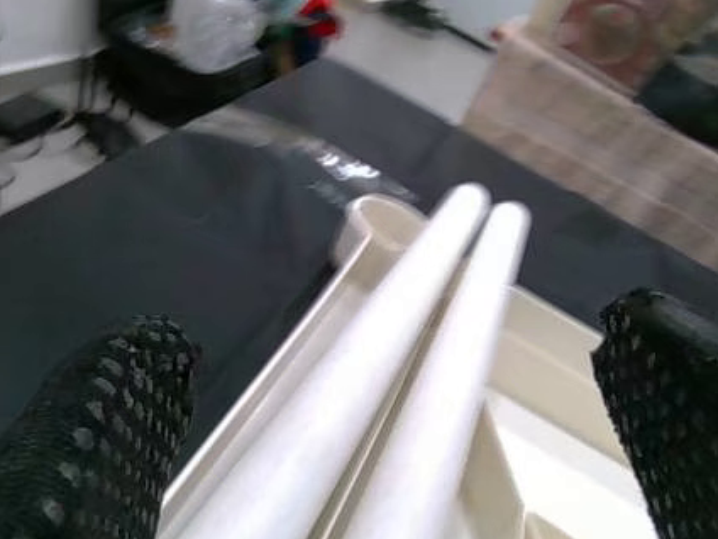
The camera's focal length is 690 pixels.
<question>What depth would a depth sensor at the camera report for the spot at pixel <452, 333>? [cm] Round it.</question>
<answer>~31 cm</answer>
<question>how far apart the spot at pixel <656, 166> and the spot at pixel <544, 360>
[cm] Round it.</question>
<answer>~82 cm</answer>
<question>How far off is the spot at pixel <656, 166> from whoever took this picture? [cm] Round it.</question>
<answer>~108 cm</answer>
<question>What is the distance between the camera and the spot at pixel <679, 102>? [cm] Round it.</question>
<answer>~107 cm</answer>
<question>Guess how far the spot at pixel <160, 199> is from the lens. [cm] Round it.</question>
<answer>~41 cm</answer>
